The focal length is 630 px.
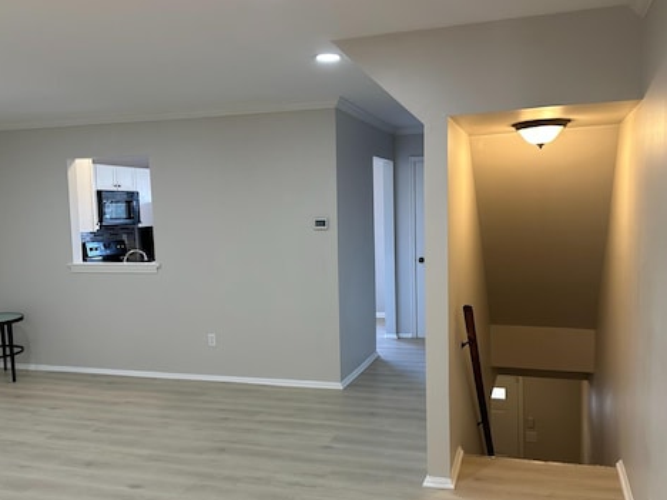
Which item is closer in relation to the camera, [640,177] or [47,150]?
[640,177]

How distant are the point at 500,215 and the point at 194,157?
2627mm

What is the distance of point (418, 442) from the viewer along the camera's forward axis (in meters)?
3.92

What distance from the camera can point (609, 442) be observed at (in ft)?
13.4

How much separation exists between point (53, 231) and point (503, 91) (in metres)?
4.53

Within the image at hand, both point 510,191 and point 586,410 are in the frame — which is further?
point 586,410

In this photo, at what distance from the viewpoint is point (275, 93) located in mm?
4694

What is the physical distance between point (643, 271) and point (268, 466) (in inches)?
88.8

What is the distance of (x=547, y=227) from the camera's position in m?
4.27

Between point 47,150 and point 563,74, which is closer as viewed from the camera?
point 563,74

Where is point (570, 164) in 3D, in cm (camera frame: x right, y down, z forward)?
(140, -50, 374)

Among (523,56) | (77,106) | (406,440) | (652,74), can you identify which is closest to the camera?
(652,74)

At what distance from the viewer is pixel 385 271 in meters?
7.28

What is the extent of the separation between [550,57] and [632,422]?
5.72ft

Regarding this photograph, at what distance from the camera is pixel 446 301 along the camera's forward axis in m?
3.19

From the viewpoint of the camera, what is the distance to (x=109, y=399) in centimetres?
505

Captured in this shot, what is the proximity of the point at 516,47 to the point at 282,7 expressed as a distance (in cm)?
110

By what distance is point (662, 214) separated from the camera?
226 cm

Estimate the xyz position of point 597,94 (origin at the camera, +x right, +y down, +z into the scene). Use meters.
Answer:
(1.19, -0.70, 2.87)

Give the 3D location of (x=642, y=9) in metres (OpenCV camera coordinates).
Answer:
(1.31, -1.02, 2.72)

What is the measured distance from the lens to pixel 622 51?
2828mm

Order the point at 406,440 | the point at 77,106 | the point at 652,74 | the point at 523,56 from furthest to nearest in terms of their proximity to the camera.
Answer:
the point at 77,106, the point at 406,440, the point at 523,56, the point at 652,74

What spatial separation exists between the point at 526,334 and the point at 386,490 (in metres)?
2.57
